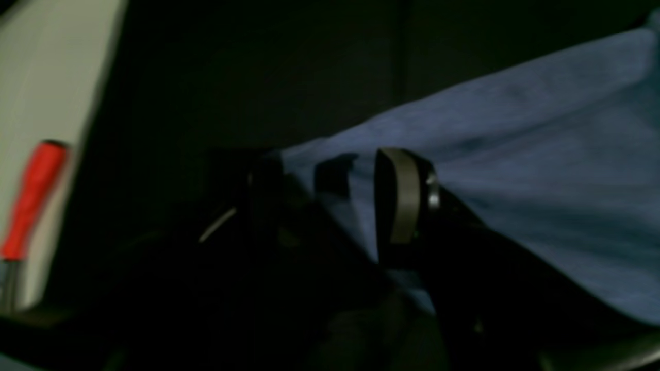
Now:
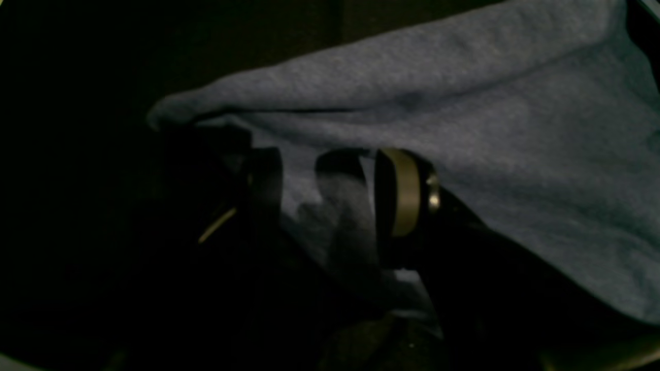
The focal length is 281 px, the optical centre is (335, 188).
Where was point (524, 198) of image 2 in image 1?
[578, 224]
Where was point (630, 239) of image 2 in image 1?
out of view
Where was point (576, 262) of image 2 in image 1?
[631, 281]
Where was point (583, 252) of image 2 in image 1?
[638, 272]
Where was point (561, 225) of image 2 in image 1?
[615, 248]
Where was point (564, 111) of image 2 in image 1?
[612, 146]
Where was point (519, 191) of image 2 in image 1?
[573, 219]
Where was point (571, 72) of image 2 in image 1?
[616, 110]
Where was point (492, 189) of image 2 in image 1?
[548, 218]
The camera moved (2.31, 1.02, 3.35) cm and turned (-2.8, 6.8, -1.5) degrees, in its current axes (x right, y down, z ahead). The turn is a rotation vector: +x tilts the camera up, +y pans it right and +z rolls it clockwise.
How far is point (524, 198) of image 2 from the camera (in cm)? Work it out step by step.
Match in image 1: (578, 224)
Lens distortion: small
Without the rotation = (578, 224) rotated by (2.8, -6.8, 1.5) degrees = (523, 213)
Disparity in y = 213 - 198 = 15 px
Pixels from centre = 213 - 188 = 25 px
Depth = (focal length × move down - pixels from centre × move ahead) / disparity = (281 × 1.02 - 25 × 3.35) / 15 = (286.62 - 83.75) / 15 = 202.87 / 15 = 13.5 cm
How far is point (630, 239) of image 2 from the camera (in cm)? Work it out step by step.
Match in image 1: out of view, so can't triangulate
Estimated depth ≈ 12.8 cm
